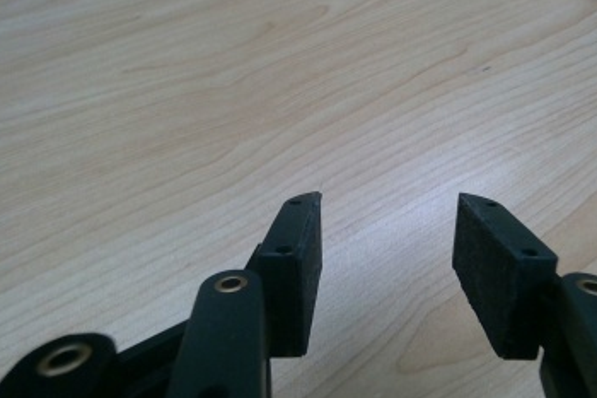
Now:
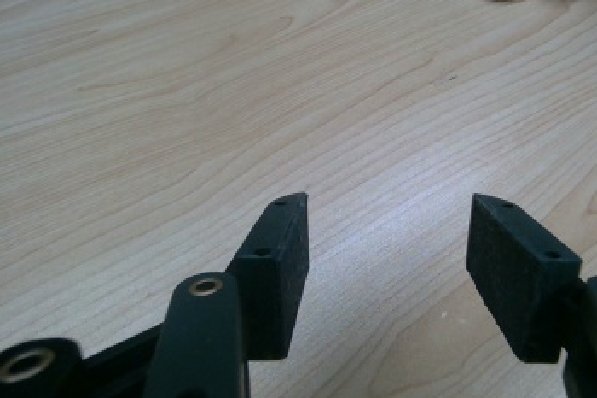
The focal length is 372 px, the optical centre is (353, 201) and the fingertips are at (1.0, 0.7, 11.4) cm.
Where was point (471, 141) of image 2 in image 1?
[504, 131]
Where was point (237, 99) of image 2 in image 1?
[274, 84]
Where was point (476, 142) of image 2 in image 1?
[509, 132]
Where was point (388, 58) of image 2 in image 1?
[422, 48]
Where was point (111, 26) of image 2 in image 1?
[155, 12]
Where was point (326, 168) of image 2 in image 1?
[359, 152]
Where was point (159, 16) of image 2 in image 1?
[200, 3]
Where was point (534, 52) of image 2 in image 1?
[572, 44]
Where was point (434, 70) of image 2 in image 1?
[468, 61]
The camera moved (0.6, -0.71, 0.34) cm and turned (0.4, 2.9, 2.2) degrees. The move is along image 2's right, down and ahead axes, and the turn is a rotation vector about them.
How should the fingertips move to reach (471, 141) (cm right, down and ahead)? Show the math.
Same point in image 1: (504, 131)
Lens distortion: small, but there's too little parallax to triangulate reliably
Depth by eye ≈ 19.6 cm
Right of the camera = (x - centre x) · depth / focal length = (471 - 353) · 19.6 / 372 = 6.2 cm
Down from the camera = (y - centre y) · depth / focal length = (141 - 201) · 19.6 / 372 = -3.2 cm
Offset = (right, down, depth) - fingertips = (6.2, -3.2, 19.6) - (1.0, 0.7, 11.4) = (5.2, -3.9, 8.2) cm
Between the fingers? no
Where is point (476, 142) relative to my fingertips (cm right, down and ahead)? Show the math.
Same point in image 1: (509, 132)
Lens distortion: small, but there's too little parallax to triangulate reliably
Depth by eye ≈ 19.6 cm
Right of the camera = (x - centre x) · depth / focal length = (476 - 353) · 19.6 / 372 = 6.5 cm
Down from the camera = (y - centre y) · depth / focal length = (142 - 201) · 19.6 / 372 = -3.1 cm
Offset = (right, down, depth) - fingertips = (6.5, -3.1, 19.6) - (1.0, 0.7, 11.4) = (5.5, -3.8, 8.2) cm
Between the fingers? no
